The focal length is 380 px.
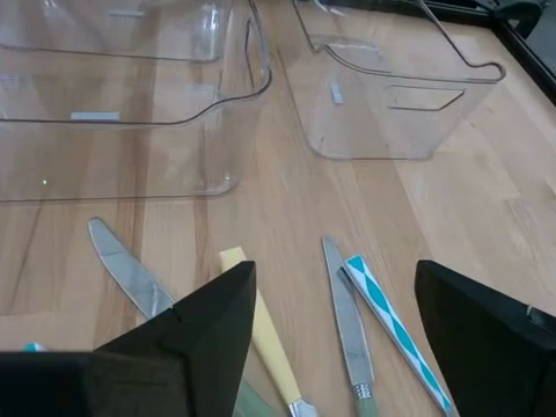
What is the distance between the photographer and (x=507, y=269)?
0.32m

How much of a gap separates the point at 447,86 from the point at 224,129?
0.18 metres

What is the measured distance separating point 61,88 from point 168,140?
0.567 ft

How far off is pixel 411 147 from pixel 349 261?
0.15m

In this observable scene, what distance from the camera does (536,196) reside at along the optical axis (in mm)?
383

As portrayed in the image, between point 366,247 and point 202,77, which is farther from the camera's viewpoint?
point 202,77

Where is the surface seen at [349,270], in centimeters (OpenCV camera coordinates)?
(5.5, 4.7, 28.3)

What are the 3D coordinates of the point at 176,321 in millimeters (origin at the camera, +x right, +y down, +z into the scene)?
(-18, 21, 69)

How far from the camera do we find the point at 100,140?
9.84 inches

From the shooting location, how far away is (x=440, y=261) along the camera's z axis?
311 mm

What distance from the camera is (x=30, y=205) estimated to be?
0.915 ft

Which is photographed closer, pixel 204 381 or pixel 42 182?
pixel 204 381

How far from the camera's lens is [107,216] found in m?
0.28

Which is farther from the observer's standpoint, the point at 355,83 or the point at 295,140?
the point at 295,140

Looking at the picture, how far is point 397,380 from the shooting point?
0.25 meters

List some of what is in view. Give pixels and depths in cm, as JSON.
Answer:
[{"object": "bare knife blade", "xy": [124, 278], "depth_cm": 25.7}]

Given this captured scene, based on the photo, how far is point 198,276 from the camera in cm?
26.8

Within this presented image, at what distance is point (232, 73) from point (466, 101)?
235mm
